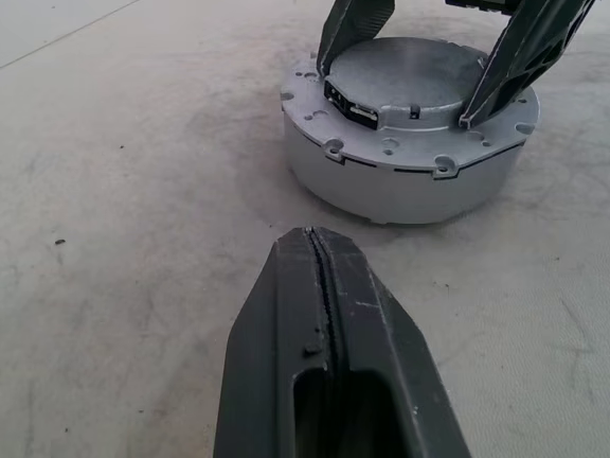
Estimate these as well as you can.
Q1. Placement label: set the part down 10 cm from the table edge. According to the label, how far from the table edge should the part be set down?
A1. The label says it should be set down 10 cm from the table edge.

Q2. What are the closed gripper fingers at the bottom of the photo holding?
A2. Nothing

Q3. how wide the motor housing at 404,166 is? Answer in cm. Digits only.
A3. 8.2

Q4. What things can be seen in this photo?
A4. A round silver metal part, black gripper fingers, a pale scuffed surface

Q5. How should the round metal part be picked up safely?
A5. Grip it firmly on opposite sides and keep pressure off the connector openings.

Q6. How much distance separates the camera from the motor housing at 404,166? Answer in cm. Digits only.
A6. 12.3

